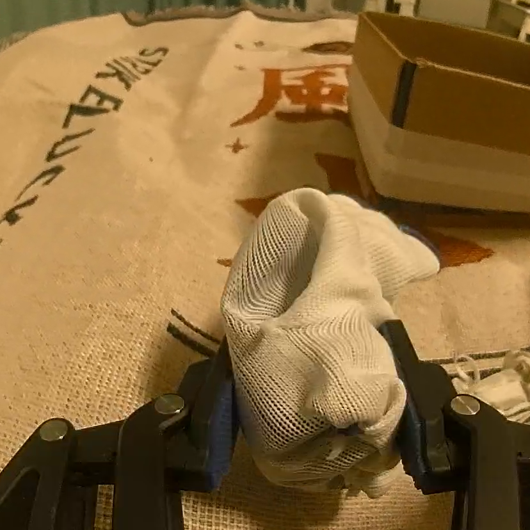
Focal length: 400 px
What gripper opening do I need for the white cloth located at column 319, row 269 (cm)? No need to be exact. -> 4 cm
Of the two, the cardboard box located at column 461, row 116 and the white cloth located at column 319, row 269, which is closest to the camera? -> the white cloth
